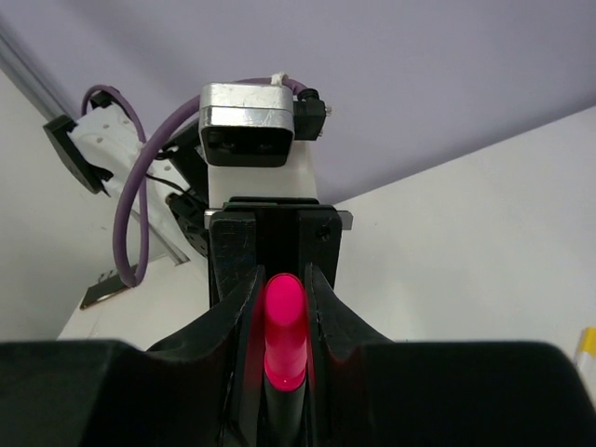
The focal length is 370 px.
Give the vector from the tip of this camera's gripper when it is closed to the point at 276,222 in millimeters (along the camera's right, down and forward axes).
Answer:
(-7, -21, 38)

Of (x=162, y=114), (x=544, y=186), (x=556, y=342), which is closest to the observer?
(x=556, y=342)

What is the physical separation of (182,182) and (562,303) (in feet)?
1.377

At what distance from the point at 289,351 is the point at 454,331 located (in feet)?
1.180

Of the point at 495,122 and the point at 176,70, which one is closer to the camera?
the point at 176,70

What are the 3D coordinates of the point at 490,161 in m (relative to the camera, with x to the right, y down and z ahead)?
(0.321, -0.109, 0.617)

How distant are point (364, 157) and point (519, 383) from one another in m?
0.690

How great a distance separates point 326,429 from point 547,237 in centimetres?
51.2

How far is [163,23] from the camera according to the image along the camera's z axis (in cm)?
53.8

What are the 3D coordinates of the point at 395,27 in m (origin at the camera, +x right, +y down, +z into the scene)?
(0.145, -0.303, 0.556)

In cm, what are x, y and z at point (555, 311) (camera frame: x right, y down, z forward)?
(27.7, 9.2, 39.4)

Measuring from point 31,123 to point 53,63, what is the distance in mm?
126

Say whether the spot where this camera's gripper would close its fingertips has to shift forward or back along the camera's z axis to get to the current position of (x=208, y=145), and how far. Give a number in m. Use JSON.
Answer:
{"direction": "forward", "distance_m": 0.022}

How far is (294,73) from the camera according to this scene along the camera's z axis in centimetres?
60.2

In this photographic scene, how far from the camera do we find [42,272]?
0.868 meters

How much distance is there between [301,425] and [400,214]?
0.495m

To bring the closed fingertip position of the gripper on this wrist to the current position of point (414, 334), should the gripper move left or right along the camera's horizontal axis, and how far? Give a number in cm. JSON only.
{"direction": "right", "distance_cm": 14.5}

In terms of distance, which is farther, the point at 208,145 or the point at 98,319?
the point at 98,319

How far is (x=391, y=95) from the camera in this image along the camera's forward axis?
2.043 feet

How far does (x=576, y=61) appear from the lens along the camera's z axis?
1.912 feet

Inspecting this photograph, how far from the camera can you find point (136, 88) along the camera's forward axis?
1.951 ft

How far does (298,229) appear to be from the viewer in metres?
0.181

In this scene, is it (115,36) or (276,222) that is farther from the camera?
(115,36)

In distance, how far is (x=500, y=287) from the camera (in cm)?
44.3

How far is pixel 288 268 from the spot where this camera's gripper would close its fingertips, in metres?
0.043

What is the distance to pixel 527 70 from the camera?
59.2 cm

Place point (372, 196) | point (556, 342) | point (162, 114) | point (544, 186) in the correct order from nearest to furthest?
point (556, 342), point (544, 186), point (162, 114), point (372, 196)
